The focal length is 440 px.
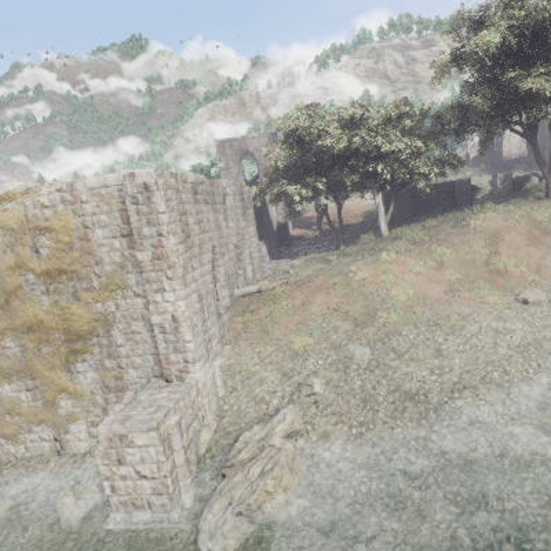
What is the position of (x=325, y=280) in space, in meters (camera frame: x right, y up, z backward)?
(2.48, -0.30, -21.83)

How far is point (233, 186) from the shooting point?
25733mm

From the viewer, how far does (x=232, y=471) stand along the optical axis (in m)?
12.7

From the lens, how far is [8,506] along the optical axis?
1422cm

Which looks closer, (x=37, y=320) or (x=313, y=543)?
(x=313, y=543)

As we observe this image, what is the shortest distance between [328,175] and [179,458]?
21834mm

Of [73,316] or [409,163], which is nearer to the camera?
[73,316]

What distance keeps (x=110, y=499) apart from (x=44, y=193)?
32.5 ft

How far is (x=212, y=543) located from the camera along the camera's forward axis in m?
10.8

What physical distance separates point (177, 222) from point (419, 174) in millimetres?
18899

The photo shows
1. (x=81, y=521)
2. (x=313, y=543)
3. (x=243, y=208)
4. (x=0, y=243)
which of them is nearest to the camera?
(x=313, y=543)

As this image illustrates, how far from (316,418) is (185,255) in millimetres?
7133

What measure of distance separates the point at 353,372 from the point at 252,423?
4178 mm

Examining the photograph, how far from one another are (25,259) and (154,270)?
4488mm

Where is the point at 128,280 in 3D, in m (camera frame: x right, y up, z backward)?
(-5.00, -0.21, -15.02)

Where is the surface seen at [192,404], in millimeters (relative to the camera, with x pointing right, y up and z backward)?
(-2738, -4255, -14205)

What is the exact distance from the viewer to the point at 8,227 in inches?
583

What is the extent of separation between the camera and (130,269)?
14962mm

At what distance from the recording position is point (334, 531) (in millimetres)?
10654

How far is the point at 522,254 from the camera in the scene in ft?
73.0

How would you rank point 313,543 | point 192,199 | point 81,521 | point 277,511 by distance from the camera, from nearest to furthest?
point 313,543, point 277,511, point 81,521, point 192,199

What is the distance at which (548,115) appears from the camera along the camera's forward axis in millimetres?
23905

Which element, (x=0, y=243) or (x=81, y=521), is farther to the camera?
(x=0, y=243)
